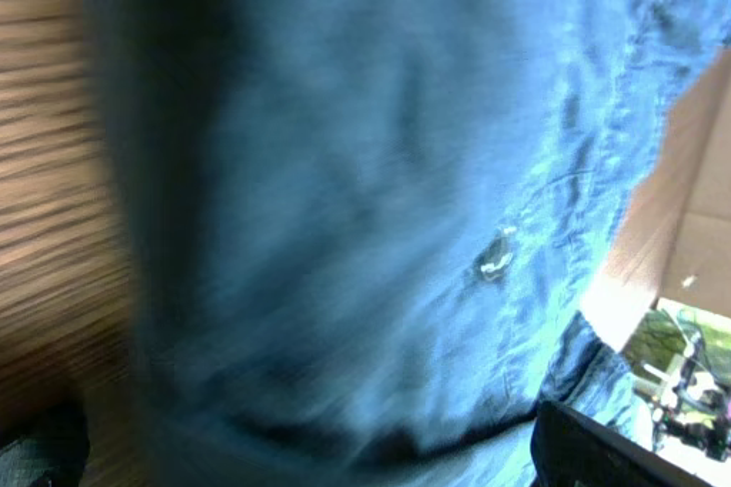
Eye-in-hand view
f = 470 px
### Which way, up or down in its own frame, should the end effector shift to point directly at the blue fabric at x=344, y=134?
Up.

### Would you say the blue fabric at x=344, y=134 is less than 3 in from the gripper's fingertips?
Yes.

